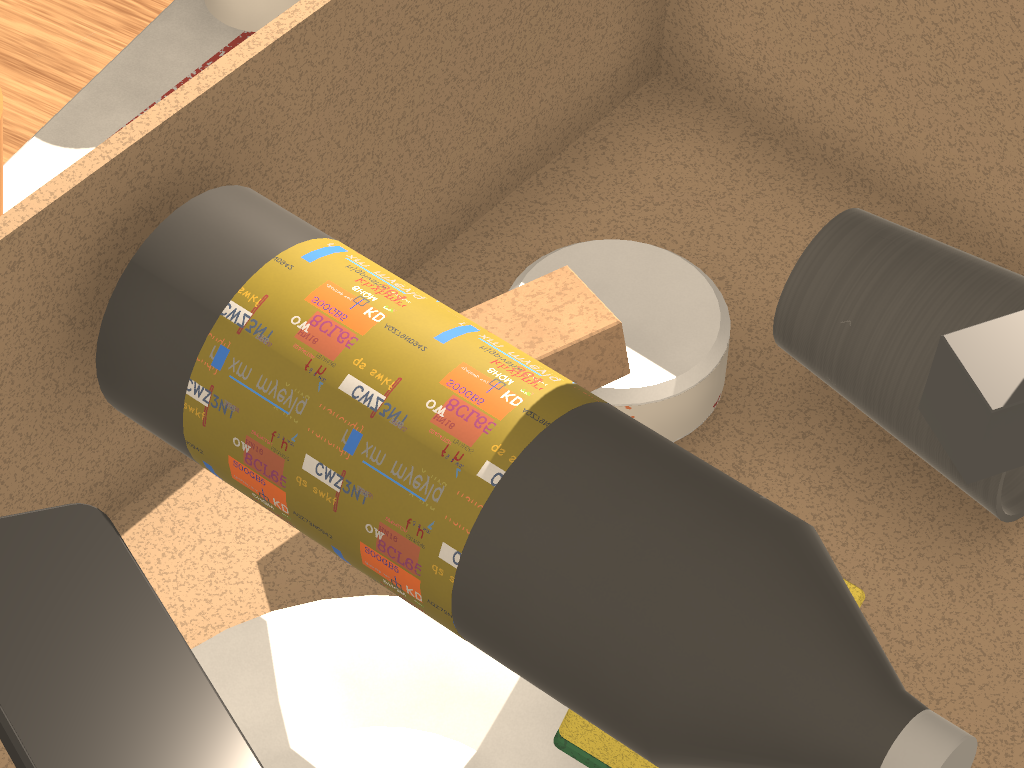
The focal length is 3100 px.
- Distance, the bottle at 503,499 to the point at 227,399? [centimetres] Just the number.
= 10.5
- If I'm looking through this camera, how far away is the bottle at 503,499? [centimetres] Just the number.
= 94.4
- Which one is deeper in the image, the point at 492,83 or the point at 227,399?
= point at 492,83
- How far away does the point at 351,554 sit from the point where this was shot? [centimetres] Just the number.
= 98.7
